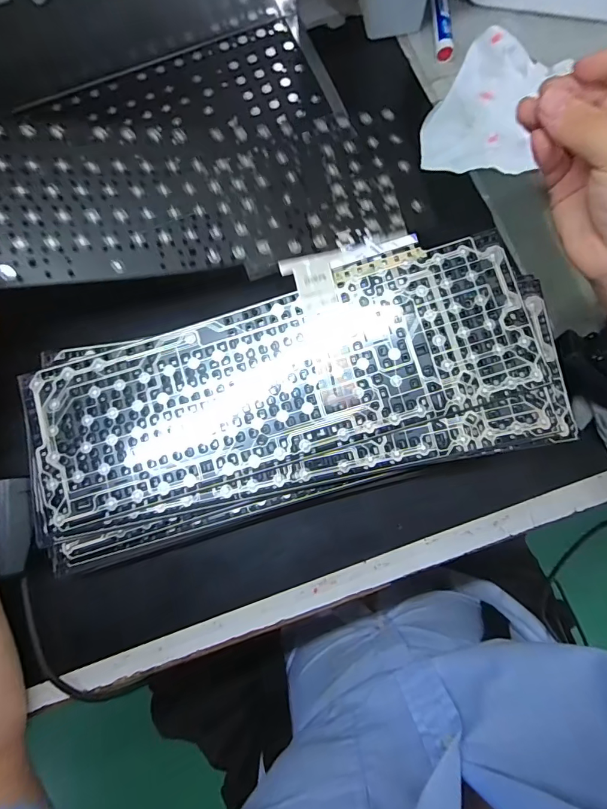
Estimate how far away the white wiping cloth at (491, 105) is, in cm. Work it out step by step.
Opposite edges: (507, 31), (456, 174)
Physical span ≈ 13.3 cm
Span in pixels = √((507 − 456)² + (174 − 31)²) = 152 px
Focal length ≈ 410 px
Distance from the camera = focal length × physical span / span in pixels = 410 × 13.3 / 152 = 35.9 cm
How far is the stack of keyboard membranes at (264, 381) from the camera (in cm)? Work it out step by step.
Opposite edges: (31, 458), (549, 321)
Physical span ≈ 38.9 cm
Span in pixels = √((549 − 31)² + (458 − 321)²) = 536 px
Distance from the camera = focal length × physical span / span in pixels = 410 × 38.9 / 536 = 29.8 cm
